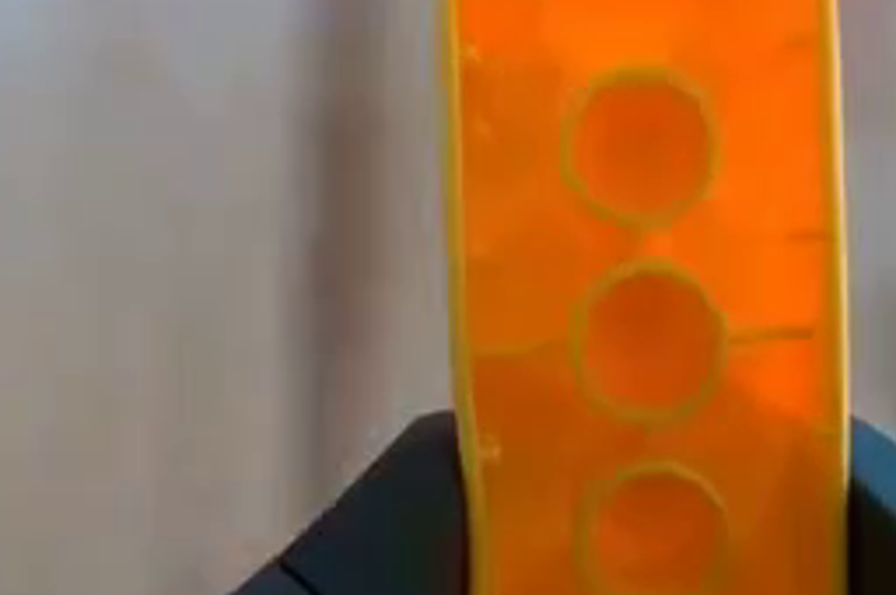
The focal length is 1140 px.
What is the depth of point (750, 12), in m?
0.087
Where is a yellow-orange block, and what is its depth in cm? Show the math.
Location: (638, 57)
Endpoints: (456, 352), (841, 338)
Apparent span = sqrt((841 - 456)^2 + (352 - 338)^2) = 385 px
Actual span: about 3.0 cm
Depth = focal length * actual span / apparent span = 1140 * 3.0 / 385 = 8.9 cm
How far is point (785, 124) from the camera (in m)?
0.087
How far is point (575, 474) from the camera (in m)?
0.088
